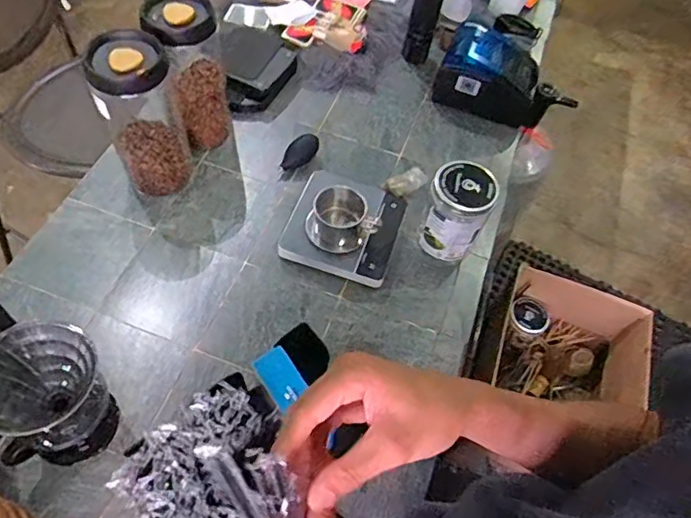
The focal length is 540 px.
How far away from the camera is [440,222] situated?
0.76 m

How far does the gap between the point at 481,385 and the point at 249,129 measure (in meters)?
0.68

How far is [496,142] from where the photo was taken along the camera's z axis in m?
0.99

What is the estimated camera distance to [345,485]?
0.35m

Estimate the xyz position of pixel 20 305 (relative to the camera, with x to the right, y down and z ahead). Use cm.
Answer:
(-43.7, 6.2, 72.6)

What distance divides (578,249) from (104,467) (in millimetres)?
1979

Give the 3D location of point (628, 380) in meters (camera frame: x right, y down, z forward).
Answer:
(0.701, 0.301, 1.338)

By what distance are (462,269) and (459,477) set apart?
1.048 ft

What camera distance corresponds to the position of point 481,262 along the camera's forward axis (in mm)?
839

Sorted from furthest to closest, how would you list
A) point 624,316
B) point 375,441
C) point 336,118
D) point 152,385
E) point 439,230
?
point 624,316 > point 336,118 > point 439,230 > point 152,385 > point 375,441

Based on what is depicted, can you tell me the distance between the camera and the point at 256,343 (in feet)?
2.39

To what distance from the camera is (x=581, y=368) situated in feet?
4.35

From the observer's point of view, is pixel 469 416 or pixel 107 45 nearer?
pixel 469 416

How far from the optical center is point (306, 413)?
1.165 ft

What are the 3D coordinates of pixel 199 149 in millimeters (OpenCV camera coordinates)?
(-236, -177, 872)

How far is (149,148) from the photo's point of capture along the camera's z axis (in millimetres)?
803

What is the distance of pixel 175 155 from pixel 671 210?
226.4 centimetres

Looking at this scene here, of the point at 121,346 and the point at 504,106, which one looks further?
the point at 504,106

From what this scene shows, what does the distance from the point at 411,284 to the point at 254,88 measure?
44.8cm

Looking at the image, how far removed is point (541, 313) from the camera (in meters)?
1.28

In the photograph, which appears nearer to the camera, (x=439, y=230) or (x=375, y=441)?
(x=375, y=441)

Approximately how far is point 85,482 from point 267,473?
410mm

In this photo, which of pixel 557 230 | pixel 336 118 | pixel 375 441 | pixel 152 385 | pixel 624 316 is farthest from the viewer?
pixel 557 230
